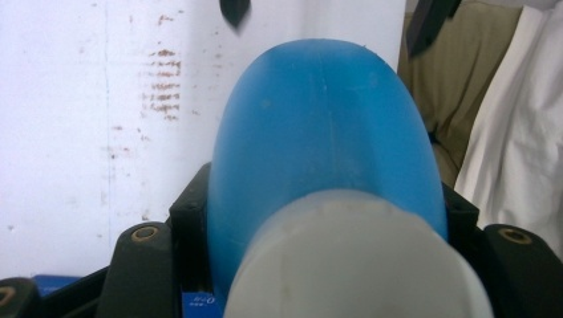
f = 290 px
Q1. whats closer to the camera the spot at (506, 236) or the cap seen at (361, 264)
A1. The cap seen at (361, 264), it seems.

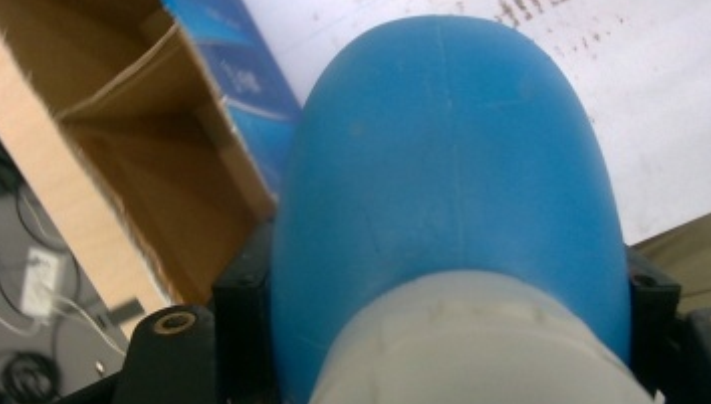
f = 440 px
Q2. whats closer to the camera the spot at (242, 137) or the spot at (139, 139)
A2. The spot at (242, 137), it seems.

